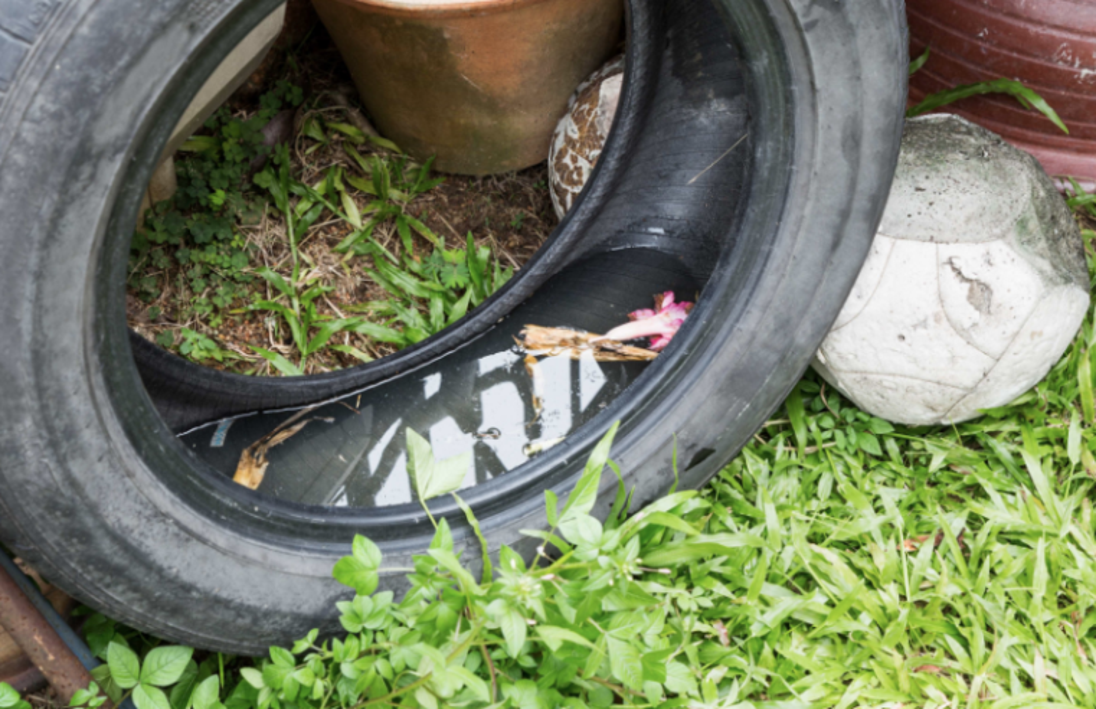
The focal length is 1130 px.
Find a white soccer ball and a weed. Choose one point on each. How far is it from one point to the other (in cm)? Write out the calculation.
White soccer ball: at (958, 283), depth ~ 80.7 cm
Weed: at (982, 90), depth ~ 91.4 cm
Difference in the image plane ~ 17.4 cm
Depth difference = 91.4 - 80.7 = 10.7 cm
Straight-line distance = sqrt(difference in the image plane**2 + depth difference**2) = sqrt(17.4**2 + 10.7**2) = 20.4 cm
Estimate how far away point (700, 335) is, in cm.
77.0
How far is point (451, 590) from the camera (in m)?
0.662
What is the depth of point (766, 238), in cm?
75.2
